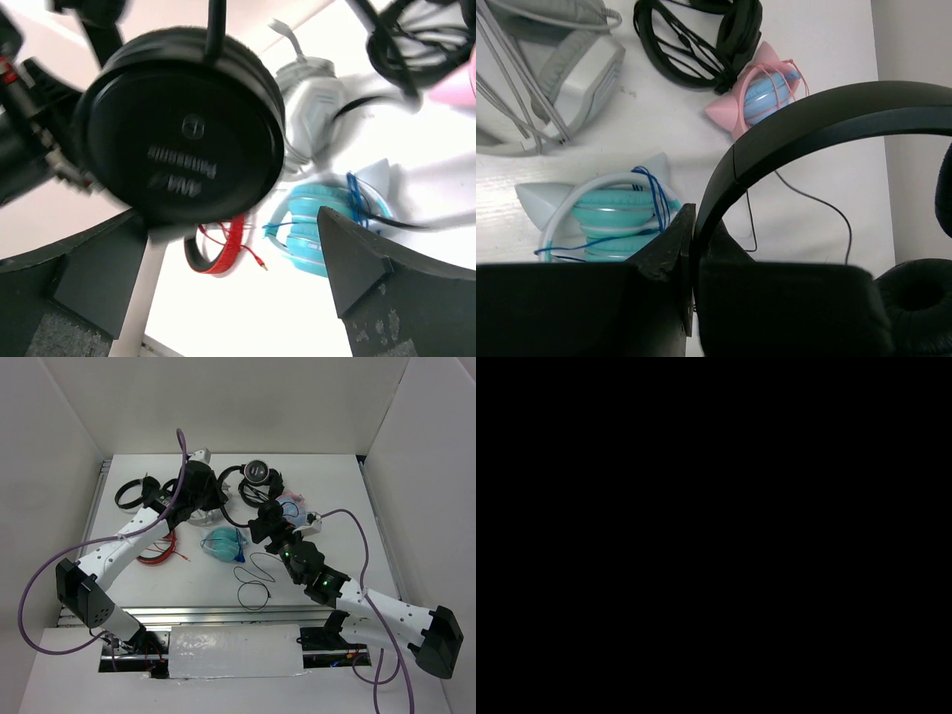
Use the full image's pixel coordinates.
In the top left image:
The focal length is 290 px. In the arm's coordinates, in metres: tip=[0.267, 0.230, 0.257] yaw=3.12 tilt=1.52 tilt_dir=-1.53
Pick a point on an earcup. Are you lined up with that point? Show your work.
Earcup: pixel (182, 126)
Spot straight below the gripper: (233, 213)
Gap right in the image ≈ 0.037 m (measured in the arm's xy plane; from this camera angle, the point appears left of the landing spot)
Gap up in the image ≈ 0.001 m
Image right, in the arm's axes = (cos(yaw), sin(yaw)) = (cos(3.12), sin(3.12)) = (-1.000, 0.022)
Image up, in the arm's axes = (-sin(yaw), cos(yaw)) = (-0.022, -1.000)
Move = gap right × image right + gap up × image up = 0.037 × (-1.000, 0.022) + 0.001 × (-0.022, -1.000) = (-0.037, 0.000) m
Target = tip + move = (0.267, 0.230) + (-0.037, 0.000) = (0.230, 0.230) m
Distance to move = √((-0.037)² + 0.000²) = 0.037 m
Lined up (within 0.02 m)? 0.037 ≥ 0.02, so no
